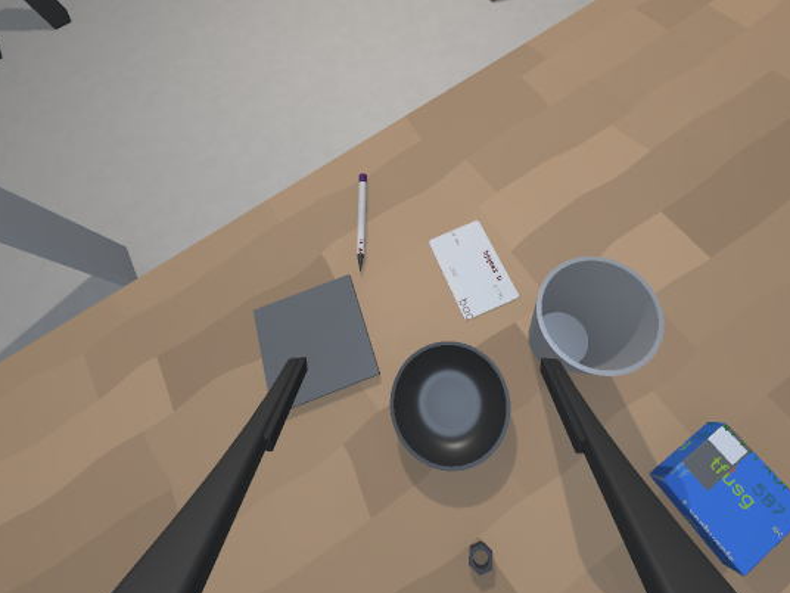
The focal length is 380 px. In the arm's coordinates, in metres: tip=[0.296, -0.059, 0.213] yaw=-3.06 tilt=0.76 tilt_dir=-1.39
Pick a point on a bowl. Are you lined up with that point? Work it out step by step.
Bowl: at (450, 406)
Spot straight below the gripper: (445, 388)
Gap right in the image ≈ 0.004 m
Gap up in the image ≈ -0.014 m
Image right, in the arm's axes = (cos(yaw), sin(yaw)) = (cos(-3.06), sin(-3.06)) = (-0.997, -0.082)
Image up, in the arm's axes = (-sin(yaw), cos(yaw)) = (0.082, -0.997)
Move = gap right × image right + gap up × image up = 0.004 × (-0.997, -0.082) + (-0.014) × (0.082, -0.997) = (-0.005, 0.014) m
New position = tip + move = (0.296, -0.059) + (-0.005, 0.014) = (0.291, -0.045) m
Distance to move = √((-0.005)² + 0.014²) = 0.015 m
Lined up (within 0.02 m)? 0.015 < 0.02, so yes
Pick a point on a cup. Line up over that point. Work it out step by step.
Cup: at (596, 317)
Spot straight below the gripper: (445, 388)
Gap right in the image ≈ 0.122 m
Gap up in the image ≈ 0.051 m
Image right, in the arm's axes = (cos(yaw), sin(yaw)) = (cos(-3.06), sin(-3.06)) = (-0.997, -0.082)
Image up, in the arm's axes = (-sin(yaw), cos(yaw)) = (0.082, -0.997)
Move = gap right × image right + gap up × image up = 0.122 × (-0.997, -0.082) + 0.051 × (0.082, -0.997) = (-0.117, -0.061) m
New position = tip + move = (0.296, -0.059) + (-0.117, -0.061) = (0.179, -0.120) m
Distance to move = √((-0.117)² + (-0.061)²) = 0.132 m
Lined up to begin with (within 0.02 m)? 0.132 ≥ 0.02, so no
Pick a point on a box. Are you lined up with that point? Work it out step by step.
Box: at (728, 496)
Spot straight below the gripper: (445, 388)
Gap right in the image ≈ 0.190 m
Gap up in the image ≈ -0.069 m
Image right, in the arm's axes = (cos(yaw), sin(yaw)) = (cos(-3.06), sin(-3.06)) = (-0.997, -0.082)
Image up, in the arm's axes = (-sin(yaw), cos(yaw)) = (0.082, -0.997)
Move = gap right × image right + gap up × image up = 0.190 × (-0.997, -0.082) + (-0.069) × (0.082, -0.997) = (-0.195, 0.053) m
New position = tip + move = (0.296, -0.059) + (-0.195, 0.053) = (0.101, -0.006) m
Distance to move = √((-0.195)² + 0.053²) = 0.202 m
Lined up (within 0.02 m)? 0.202 ≥ 0.02, so no
